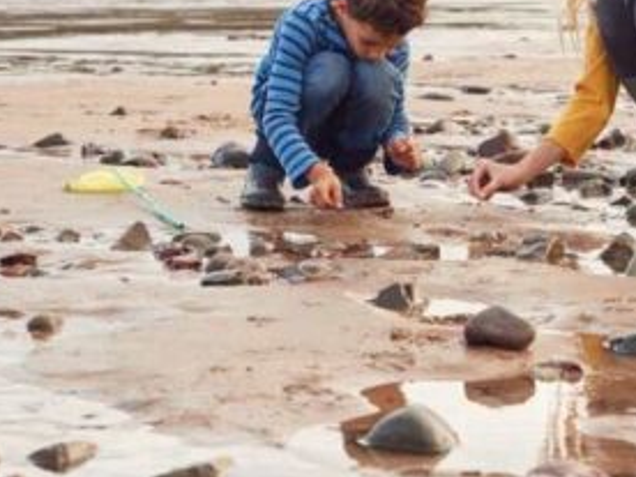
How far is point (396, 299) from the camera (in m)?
6.428
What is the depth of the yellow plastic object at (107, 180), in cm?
927.3
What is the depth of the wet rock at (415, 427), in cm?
458.2
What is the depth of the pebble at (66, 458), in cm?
447.7
